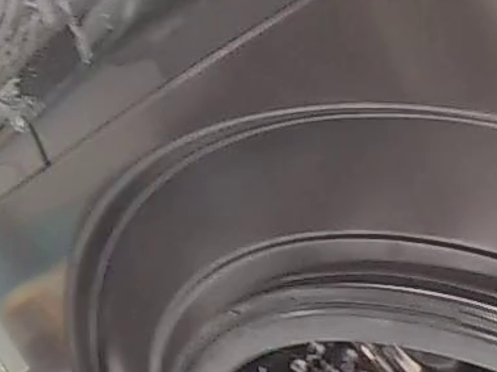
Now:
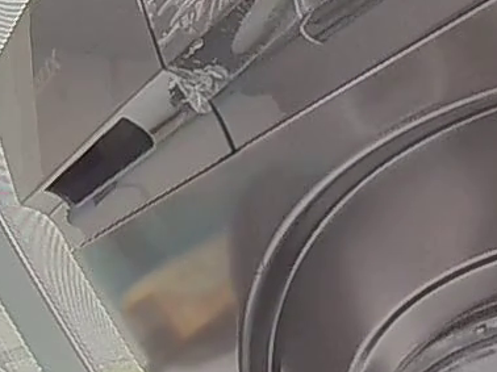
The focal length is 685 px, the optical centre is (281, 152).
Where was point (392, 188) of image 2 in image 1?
[161, 198]
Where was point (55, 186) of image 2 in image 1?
out of view
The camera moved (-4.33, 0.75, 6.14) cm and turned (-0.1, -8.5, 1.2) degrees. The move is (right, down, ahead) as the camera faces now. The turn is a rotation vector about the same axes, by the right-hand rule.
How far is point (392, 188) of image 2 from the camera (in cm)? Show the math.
In image 1: (161, 198)
Lens distortion: small
Without the rotation = (161, 198) rotated by (0.1, 8.5, -1.2) degrees = (265, 198)
Parallax in x = 265 - 392 = -127 px
Pixels from centre = 265 - 281 = -16 px
Depth = (focal length * move right - pixels from centre * move ahead) / parallax = (685 * (-4.33) - (-16) * 6.14) / (-127) = (-2966.05 - (-98.24)) / (-127) = -2867.81 / (-127) = 22.6 cm
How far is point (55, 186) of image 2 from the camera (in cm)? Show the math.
In image 1: out of view, so can't triangulate
Depth by eye ≈ 36.8 cm
